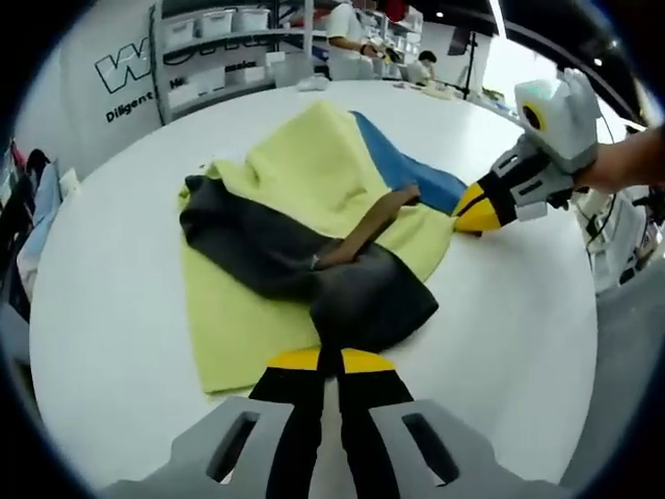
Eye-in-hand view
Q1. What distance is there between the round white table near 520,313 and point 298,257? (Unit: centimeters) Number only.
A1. 18.8

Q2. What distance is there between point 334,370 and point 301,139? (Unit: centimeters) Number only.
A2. 20.9

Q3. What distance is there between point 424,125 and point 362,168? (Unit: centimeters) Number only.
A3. 37.2

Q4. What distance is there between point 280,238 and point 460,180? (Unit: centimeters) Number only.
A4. 26.2

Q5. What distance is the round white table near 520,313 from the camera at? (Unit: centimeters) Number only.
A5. 13.5

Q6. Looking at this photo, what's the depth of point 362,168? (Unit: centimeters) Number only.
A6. 20.5

